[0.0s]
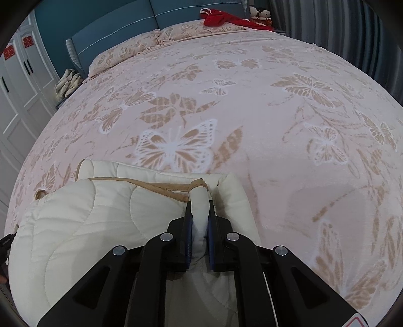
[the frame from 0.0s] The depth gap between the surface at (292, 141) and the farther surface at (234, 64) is 7 inches.
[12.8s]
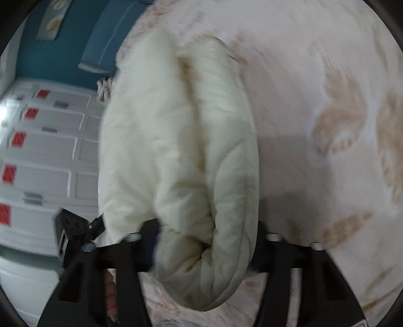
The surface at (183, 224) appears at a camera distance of 3 inches.
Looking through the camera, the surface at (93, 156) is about 53 inches away.
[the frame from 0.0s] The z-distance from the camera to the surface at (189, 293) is 3 inches.
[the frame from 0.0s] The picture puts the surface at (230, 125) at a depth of 7 inches.
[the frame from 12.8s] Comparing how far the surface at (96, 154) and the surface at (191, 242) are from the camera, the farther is the surface at (96, 154).
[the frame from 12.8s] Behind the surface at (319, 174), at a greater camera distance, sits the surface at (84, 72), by 49 inches.
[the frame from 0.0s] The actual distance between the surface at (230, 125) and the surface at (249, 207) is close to 4 inches.
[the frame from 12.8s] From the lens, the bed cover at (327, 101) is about 3 inches away.
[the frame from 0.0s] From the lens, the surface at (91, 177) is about 6 inches away.
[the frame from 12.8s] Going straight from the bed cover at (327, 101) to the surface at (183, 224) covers 5 inches.
